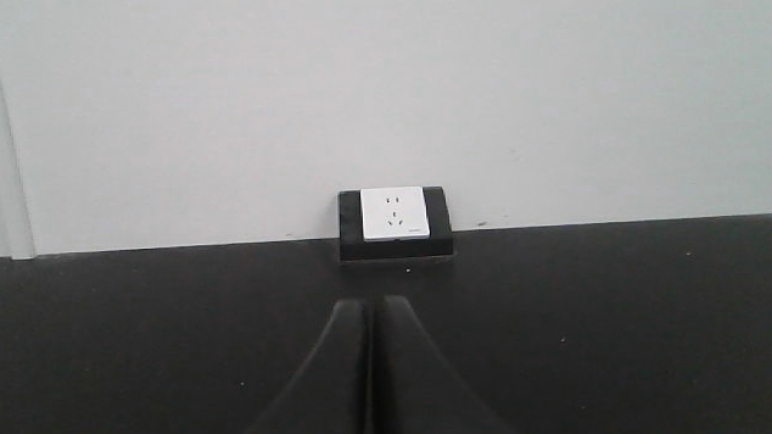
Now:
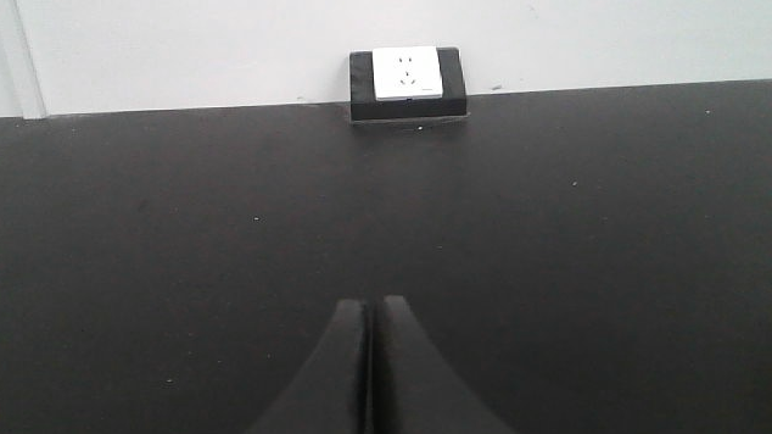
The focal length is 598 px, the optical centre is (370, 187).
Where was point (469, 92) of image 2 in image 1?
[454, 228]
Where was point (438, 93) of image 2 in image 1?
[426, 233]
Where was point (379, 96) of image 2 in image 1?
[367, 237]
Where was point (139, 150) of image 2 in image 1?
[126, 298]
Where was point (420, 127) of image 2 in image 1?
[408, 269]
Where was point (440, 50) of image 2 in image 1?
[425, 190]
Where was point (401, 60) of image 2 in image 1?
[388, 200]
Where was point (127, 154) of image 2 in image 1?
[113, 303]
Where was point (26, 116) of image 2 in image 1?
[14, 256]
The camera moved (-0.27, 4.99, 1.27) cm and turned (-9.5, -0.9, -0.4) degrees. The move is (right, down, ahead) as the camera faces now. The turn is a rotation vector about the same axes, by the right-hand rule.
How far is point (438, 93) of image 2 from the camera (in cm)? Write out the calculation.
Same point in image 1: (426, 233)
Lens distortion: small
Without the rotation = (426, 233) rotated by (9.5, 0.9, 0.4) degrees = (436, 134)
Disparity in y = 134 - 93 = 41 px
Pixels from centre = 134 - 187 = -53 px
Depth = (focal length * move down - pixels from centre * move ahead) / disparity = (598 * 4.99 - (-53) * 1.27) / 41 = (2984.02 - (-67.31)) / 41 = 3051.33 / 41 = 74.4 cm
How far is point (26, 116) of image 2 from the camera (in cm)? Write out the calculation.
Same point in image 1: (14, 256)
Lens distortion: small
Without the rotation = (14, 256) rotated by (9.5, 0.9, 0.4) degrees = (28, 154)
Disparity in y = 154 - 116 = 38 px
Pixels from centre = 154 - 187 = -33 px
Depth = (focal length * move down - pixels from centre * move ahead) / disparity = (598 * 4.99 - (-33) * 1.27) / 38 = (2984.02 - (-41.91)) / 38 = 3025.93 / 38 = 79.6 cm
